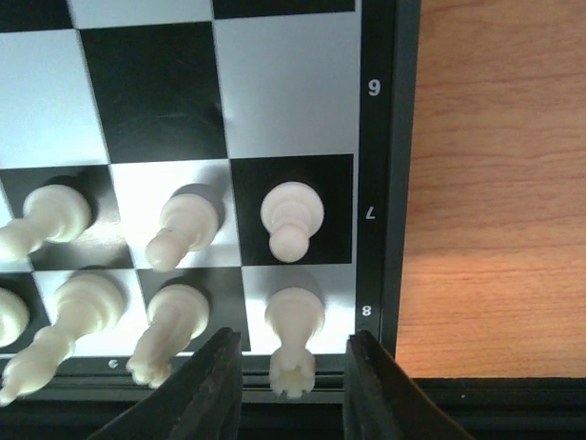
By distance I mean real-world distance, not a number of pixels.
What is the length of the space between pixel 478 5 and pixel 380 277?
76mm

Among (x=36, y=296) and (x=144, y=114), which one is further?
(x=36, y=296)

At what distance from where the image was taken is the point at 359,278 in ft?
0.354

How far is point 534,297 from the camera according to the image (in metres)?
0.128

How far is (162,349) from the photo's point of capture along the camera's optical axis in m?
0.090

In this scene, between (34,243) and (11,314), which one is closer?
(34,243)

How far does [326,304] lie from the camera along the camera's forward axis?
0.367 ft

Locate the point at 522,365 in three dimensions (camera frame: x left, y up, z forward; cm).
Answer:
(-8.7, -5.5, 14.0)

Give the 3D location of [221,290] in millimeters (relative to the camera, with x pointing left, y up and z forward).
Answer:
(21, -21, 111)

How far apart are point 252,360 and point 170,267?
5.5cm

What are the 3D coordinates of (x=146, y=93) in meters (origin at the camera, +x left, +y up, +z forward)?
(0.035, 0.030, 0.089)

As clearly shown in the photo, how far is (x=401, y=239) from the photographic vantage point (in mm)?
103

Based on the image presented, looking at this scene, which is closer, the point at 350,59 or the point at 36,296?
the point at 350,59

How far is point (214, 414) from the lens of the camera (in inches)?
2.89

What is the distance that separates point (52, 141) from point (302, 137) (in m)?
0.064

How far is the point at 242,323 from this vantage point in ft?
0.381

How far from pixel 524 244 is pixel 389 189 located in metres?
0.057

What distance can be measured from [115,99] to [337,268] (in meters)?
0.072

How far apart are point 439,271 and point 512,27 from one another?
0.074 metres

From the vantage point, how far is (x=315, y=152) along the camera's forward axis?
94 mm

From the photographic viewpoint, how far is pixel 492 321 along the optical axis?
13.2cm
